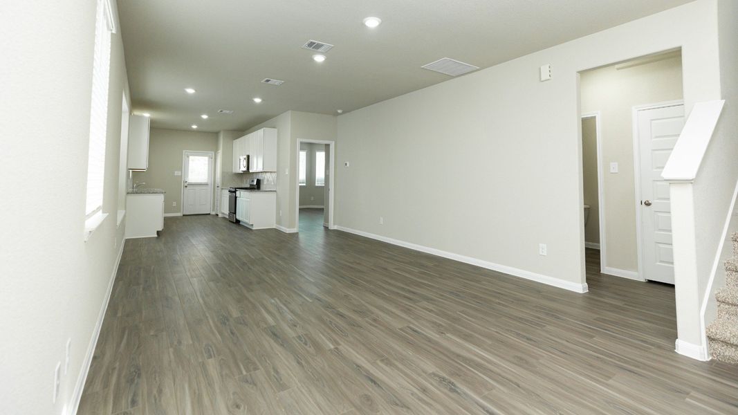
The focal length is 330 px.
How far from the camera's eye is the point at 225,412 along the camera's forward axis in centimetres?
154

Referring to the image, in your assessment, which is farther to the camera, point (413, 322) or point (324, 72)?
point (324, 72)

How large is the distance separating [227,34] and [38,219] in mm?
3168

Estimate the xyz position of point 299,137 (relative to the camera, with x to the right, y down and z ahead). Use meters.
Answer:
(-1.51, -1.52, 7.15)

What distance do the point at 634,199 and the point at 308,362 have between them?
4.20m

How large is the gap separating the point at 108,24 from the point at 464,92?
3996 mm

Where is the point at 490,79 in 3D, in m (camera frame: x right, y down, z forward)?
(1.59, -1.68, 4.30)

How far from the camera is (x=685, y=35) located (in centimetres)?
279

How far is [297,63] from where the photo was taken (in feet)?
14.0

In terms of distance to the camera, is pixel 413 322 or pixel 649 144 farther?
pixel 649 144

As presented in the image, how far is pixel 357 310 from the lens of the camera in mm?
2830

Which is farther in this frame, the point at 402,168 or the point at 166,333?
the point at 402,168

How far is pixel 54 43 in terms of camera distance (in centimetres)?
104

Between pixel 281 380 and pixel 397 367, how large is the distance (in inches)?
26.3

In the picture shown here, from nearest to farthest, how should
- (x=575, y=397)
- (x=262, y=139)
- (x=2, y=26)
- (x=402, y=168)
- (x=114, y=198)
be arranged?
(x=2, y=26) < (x=575, y=397) < (x=114, y=198) < (x=402, y=168) < (x=262, y=139)

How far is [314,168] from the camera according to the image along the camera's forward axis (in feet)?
43.1

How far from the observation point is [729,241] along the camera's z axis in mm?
2473

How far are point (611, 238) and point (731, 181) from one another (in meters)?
1.67

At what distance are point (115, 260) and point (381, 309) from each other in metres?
3.29

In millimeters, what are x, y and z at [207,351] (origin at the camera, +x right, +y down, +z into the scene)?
(-1044, 930, 2119)

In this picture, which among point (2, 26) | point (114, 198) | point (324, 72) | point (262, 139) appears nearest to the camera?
point (2, 26)

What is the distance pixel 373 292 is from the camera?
131 inches

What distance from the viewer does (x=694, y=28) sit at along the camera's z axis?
2.75 meters
